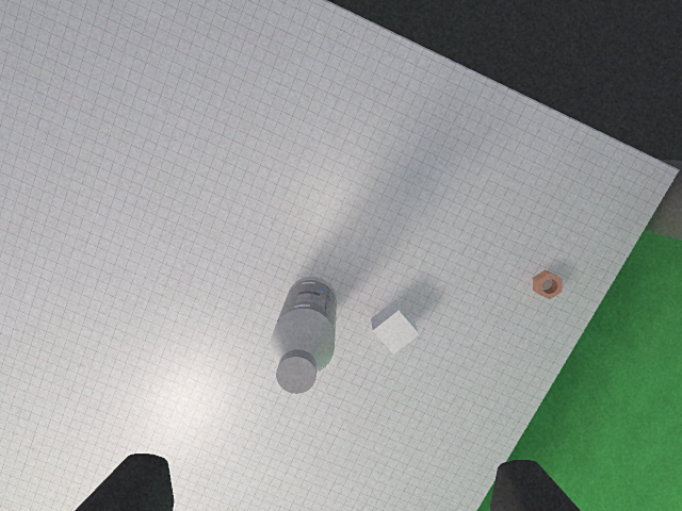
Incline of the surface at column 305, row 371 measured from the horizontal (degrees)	0°
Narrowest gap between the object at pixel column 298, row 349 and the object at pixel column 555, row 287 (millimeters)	216 mm
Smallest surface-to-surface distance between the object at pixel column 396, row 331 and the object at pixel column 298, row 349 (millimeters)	41 mm
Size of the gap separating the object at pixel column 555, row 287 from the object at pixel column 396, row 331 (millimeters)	134 mm
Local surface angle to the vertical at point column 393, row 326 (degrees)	90°
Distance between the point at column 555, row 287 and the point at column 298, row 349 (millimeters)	304 mm
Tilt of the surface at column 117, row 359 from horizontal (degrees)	0°
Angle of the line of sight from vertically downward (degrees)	13°
